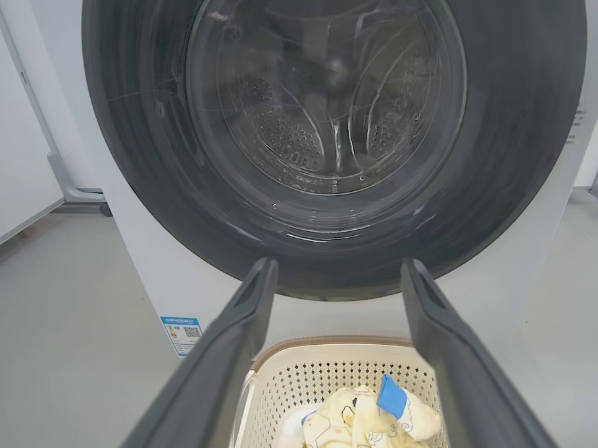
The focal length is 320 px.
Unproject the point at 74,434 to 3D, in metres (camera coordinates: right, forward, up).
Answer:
(-0.363, 0.551, -0.342)

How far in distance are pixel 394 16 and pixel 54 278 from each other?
102.9cm

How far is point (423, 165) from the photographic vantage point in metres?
0.38

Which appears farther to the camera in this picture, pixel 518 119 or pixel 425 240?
pixel 425 240

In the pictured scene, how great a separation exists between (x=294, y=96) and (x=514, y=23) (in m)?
0.23

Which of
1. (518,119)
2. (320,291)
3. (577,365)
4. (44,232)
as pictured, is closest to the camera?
(518,119)

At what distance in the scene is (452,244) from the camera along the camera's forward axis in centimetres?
36.1

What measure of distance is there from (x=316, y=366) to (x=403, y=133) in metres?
0.37

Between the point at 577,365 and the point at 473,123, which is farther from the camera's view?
the point at 577,365

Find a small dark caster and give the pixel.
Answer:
(106, 209)

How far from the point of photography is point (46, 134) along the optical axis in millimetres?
1108

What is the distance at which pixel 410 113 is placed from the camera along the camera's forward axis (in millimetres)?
366

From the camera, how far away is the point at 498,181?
1.043 feet

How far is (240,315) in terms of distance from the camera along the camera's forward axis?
0.08m

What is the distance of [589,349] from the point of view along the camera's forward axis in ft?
1.83

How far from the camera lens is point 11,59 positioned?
0.99 metres

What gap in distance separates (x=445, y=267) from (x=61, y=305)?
2.901 ft

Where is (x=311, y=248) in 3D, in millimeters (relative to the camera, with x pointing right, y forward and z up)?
(16, 414, -32)
